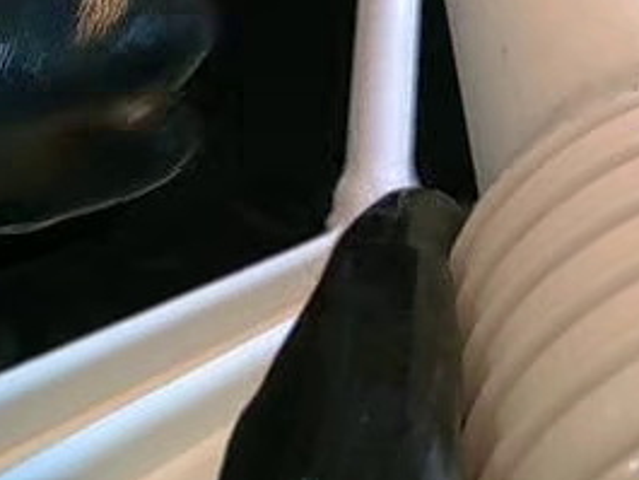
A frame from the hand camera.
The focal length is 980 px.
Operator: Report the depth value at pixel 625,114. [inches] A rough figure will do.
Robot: Approximately 3 in.
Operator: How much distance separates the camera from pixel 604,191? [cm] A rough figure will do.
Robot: 7 cm or so.
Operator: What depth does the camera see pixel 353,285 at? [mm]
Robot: It's roughly 72 mm from the lens.
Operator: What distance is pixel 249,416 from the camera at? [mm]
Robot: That's 69 mm.
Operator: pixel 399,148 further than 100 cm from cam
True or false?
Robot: false
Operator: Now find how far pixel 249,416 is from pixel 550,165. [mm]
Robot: My estimate is 29 mm.
